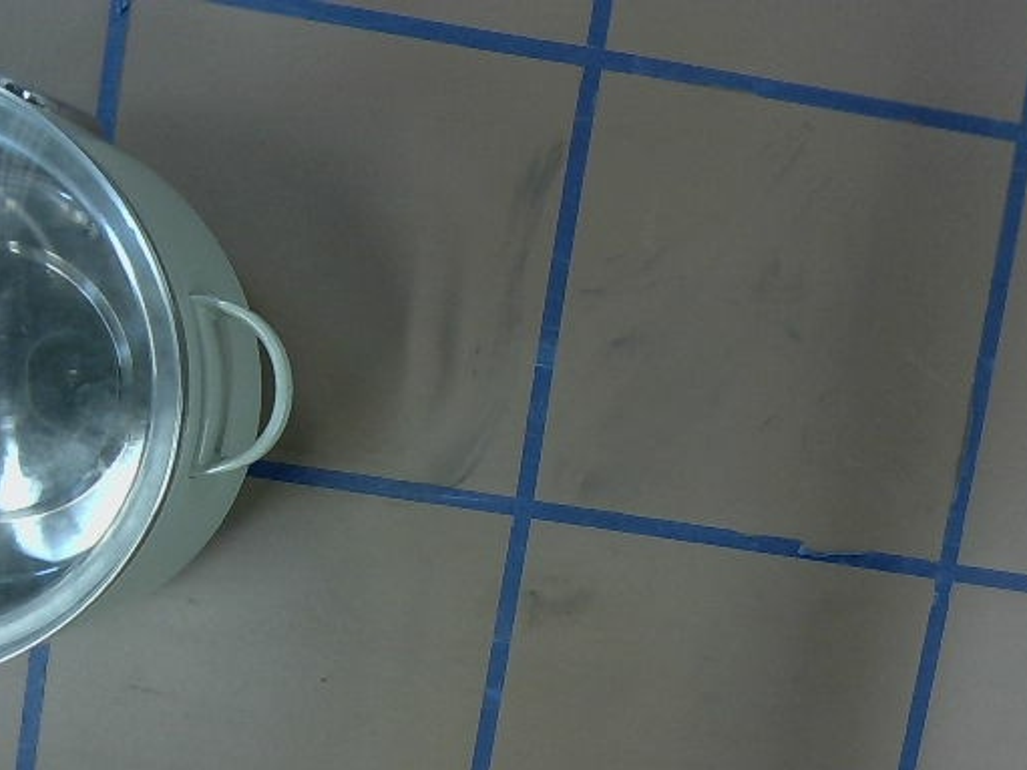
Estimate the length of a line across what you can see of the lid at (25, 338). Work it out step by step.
True size ≈ 20.6 cm
Edges: (25, 105), (25, 648)
Size in the image = 648 − 105 = 543 px
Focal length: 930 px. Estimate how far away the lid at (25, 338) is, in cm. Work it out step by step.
Distance from the camera = focal length × true size / size in the image = 930 × 20.6 / 543 = 35.3 cm
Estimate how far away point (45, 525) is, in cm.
37.6
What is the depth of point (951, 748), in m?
0.523
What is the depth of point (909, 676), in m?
0.519
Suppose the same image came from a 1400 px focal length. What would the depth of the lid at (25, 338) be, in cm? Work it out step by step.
Distance from the camera = focal length × true size / size in the image = 1400 × 20.6 / 543 = 53.1 cm
